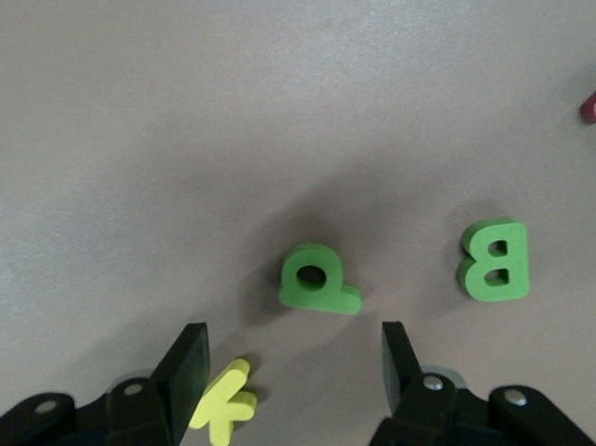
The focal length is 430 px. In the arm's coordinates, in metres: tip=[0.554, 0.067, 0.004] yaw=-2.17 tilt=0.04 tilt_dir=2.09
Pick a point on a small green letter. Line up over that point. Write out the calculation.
Small green letter: at (492, 274)
Where the gripper would land: (296, 325)
Gap right in the picture ~ 0.079 m
Gap up in the picture ~ 0.021 m
Picture right, in the arm's axes = (cos(yaw), sin(yaw)) = (cos(-2.17), sin(-2.17)) = (-0.564, -0.826)
Picture up, in the arm's axes = (-sin(yaw), cos(yaw)) = (0.826, -0.564)
Move = gap right * picture right + gap up * picture up = 0.079 * (-0.564, -0.826) + 0.021 * (0.826, -0.564) = (-0.027, -0.077) m
New position = tip + move = (0.554, 0.067) + (-0.027, -0.077) = (0.527, -0.010) m
Length of the move = sqrt((-0.027)**2 + (-0.077)**2) = 0.082 m
Lined up before moving (within 0.02 m)? 0.082 >= 0.02, so no
